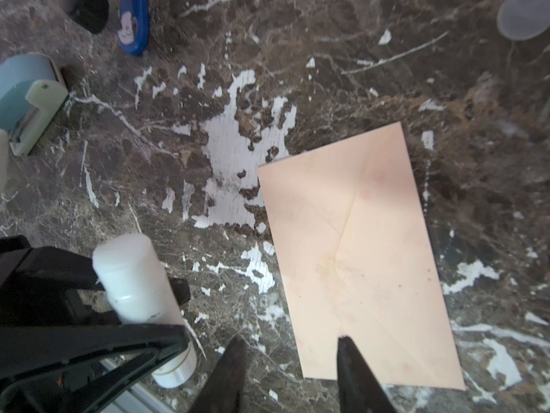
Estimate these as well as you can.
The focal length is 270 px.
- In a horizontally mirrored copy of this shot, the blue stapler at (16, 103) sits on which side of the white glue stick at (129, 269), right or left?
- Right
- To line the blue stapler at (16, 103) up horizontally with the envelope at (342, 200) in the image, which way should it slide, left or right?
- Right
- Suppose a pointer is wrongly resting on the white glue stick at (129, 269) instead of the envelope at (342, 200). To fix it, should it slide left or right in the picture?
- Right
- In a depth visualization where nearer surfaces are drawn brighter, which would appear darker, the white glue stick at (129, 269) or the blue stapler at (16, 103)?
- The blue stapler
